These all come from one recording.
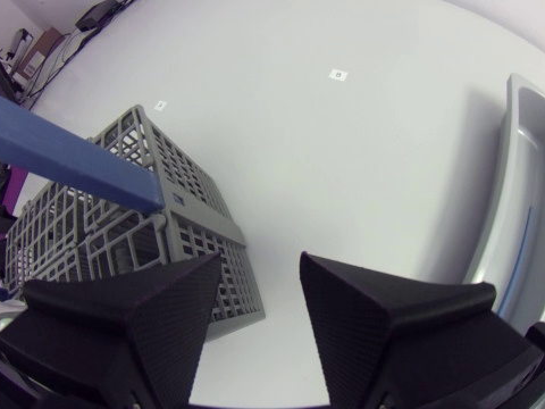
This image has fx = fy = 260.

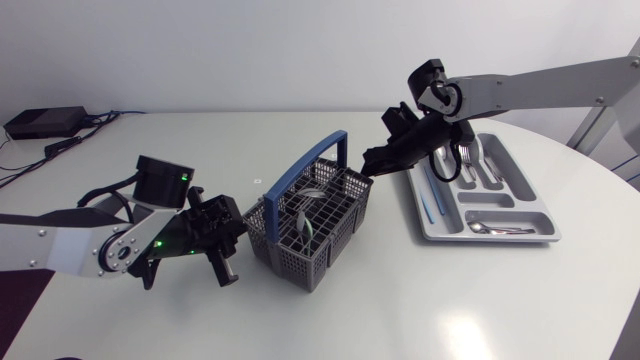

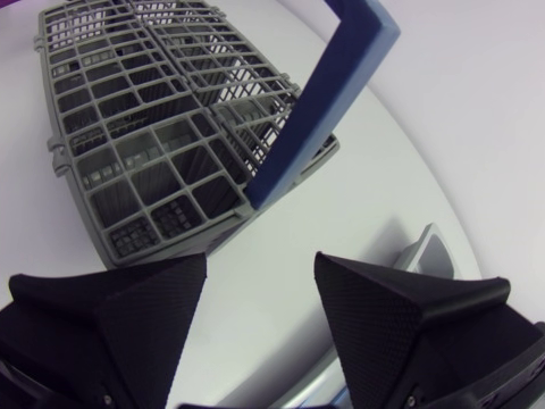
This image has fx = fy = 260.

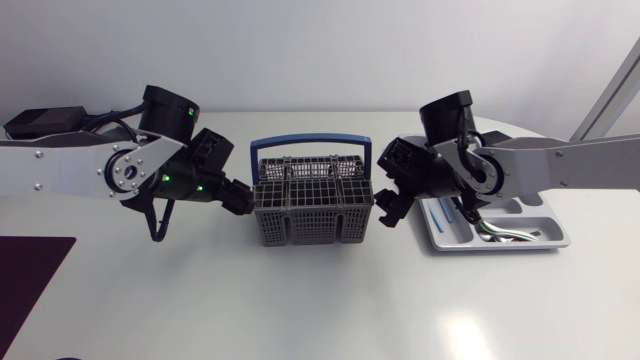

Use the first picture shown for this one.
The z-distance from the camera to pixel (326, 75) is 254 mm.
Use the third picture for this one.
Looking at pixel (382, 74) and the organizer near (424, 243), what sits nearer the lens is the organizer near (424, 243).
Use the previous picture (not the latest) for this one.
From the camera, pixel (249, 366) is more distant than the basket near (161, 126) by 84 mm.
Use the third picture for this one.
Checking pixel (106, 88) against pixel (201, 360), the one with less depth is pixel (106, 88).
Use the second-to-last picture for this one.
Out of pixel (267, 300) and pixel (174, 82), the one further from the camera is pixel (267, 300).
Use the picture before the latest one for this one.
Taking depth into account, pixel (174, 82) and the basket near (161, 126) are 34 mm apart.
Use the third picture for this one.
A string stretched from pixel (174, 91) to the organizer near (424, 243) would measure 306 mm.
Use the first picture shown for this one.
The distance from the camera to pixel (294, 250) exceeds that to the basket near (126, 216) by 63 mm.
